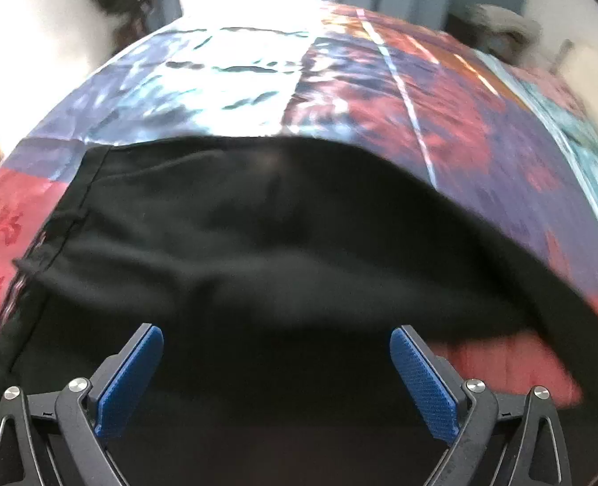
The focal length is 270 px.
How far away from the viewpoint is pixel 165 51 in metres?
0.421

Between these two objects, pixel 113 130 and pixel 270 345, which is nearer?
pixel 270 345

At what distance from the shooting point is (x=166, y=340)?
5.33 inches

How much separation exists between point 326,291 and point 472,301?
0.409ft

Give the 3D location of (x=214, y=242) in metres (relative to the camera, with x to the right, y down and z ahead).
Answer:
(-0.058, 0.000, 0.182)

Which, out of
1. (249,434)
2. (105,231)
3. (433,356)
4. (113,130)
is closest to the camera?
(433,356)

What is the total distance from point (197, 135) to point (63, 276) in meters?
0.191

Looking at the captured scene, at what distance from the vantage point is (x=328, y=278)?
16.5 centimetres

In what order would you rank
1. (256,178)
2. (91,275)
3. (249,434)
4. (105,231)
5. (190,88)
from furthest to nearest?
(190,88) → (256,178) → (105,231) → (91,275) → (249,434)

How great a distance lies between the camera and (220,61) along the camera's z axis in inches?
15.25

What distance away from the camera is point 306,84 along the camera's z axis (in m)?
0.358

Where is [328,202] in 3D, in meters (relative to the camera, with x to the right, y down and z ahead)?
(0.024, -0.033, 0.219)

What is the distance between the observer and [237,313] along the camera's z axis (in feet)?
0.475

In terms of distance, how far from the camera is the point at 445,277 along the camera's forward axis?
0.625 ft

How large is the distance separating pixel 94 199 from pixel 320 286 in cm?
20.7

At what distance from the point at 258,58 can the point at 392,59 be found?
12.89 inches

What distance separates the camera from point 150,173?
220 mm

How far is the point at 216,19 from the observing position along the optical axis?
1.932 feet

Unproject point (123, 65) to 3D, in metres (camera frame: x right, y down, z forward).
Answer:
(-0.343, -0.368, 0.384)

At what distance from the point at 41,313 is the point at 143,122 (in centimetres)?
24.9

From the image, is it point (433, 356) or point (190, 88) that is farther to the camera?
point (190, 88)

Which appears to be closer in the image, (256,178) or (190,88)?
(256,178)

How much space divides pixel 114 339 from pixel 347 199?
0.200m
